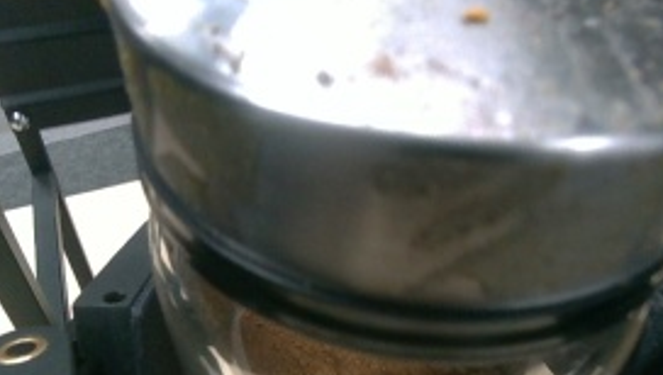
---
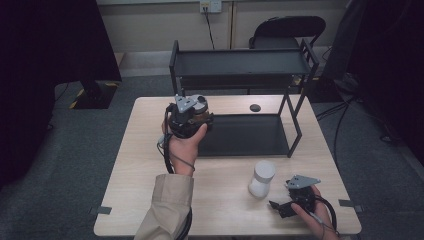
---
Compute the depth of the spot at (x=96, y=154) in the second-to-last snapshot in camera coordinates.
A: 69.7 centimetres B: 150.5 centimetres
B: 150.5 centimetres

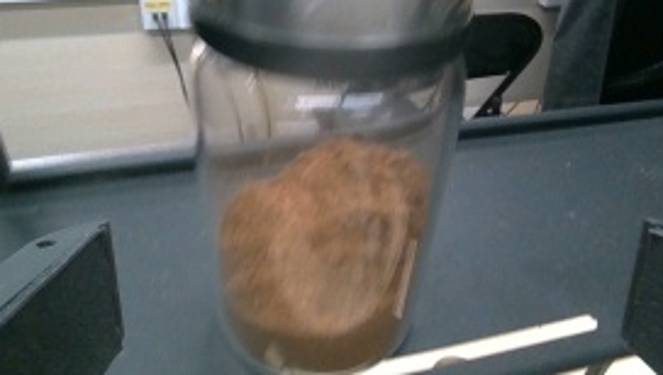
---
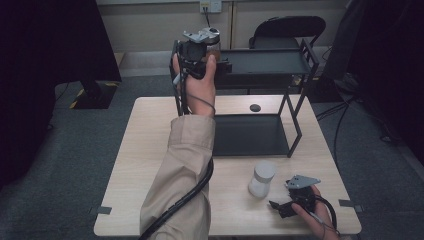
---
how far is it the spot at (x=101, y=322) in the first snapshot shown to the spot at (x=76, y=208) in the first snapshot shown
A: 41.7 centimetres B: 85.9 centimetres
A: 41.7 centimetres

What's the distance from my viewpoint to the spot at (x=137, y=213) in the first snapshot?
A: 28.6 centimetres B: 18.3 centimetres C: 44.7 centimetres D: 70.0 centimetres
C: 44.7 centimetres

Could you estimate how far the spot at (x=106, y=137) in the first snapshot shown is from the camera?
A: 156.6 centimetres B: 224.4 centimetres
A: 156.6 centimetres

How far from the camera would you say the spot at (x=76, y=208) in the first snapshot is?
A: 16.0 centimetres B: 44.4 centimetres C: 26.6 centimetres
B: 44.4 centimetres

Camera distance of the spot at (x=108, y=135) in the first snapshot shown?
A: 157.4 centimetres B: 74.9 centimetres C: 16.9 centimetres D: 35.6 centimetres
A: 157.4 centimetres

